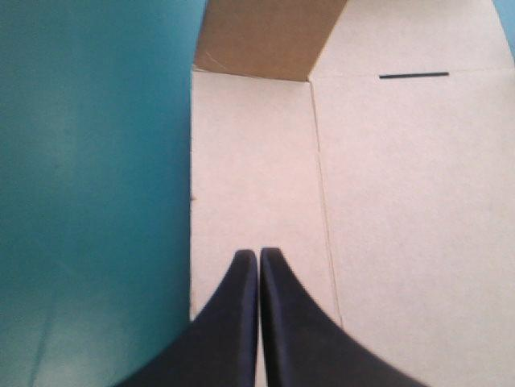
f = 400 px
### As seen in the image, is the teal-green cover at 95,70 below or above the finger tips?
Above

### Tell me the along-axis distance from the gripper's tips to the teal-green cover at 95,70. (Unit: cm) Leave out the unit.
24.7

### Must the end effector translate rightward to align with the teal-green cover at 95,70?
Nope

